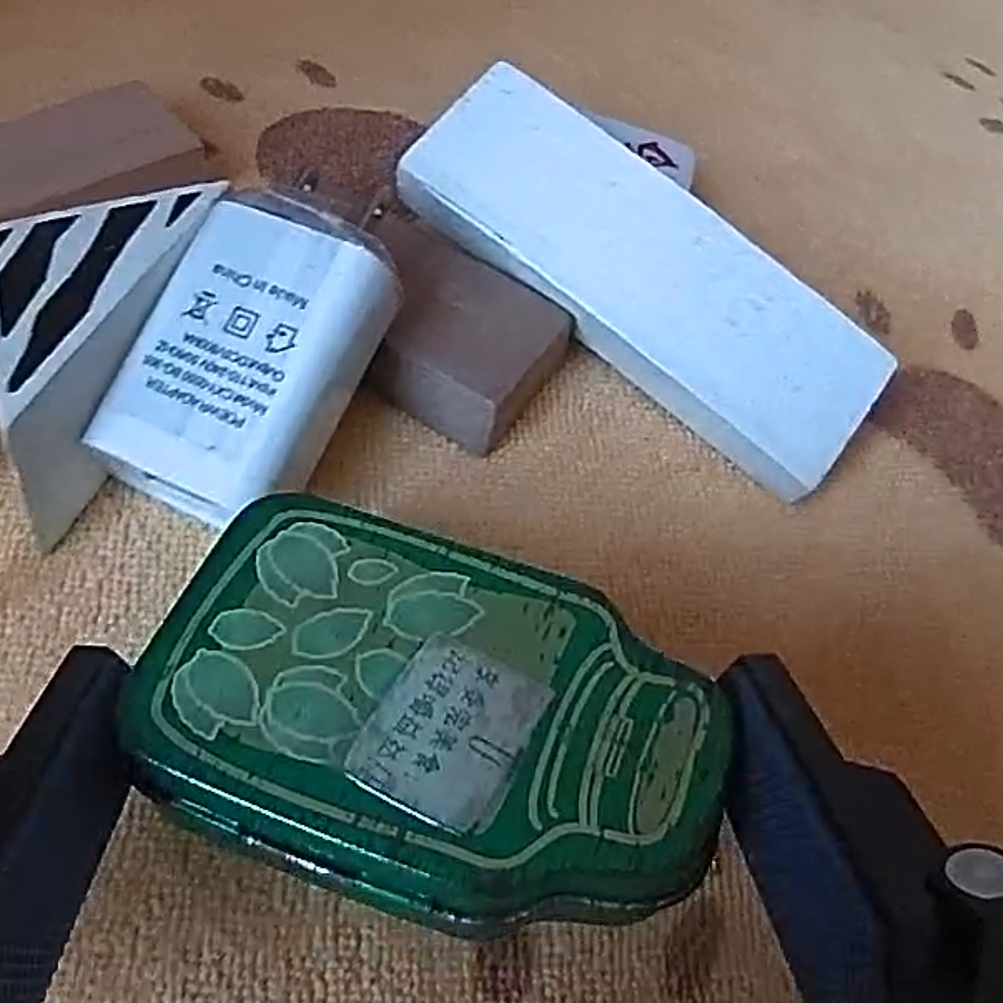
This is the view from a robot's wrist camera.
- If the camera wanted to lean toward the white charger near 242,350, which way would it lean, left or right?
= left
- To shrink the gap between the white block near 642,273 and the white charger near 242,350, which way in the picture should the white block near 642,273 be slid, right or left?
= left
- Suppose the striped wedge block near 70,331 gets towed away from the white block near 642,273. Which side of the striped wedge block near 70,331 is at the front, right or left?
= left
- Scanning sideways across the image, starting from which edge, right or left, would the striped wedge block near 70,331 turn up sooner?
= left
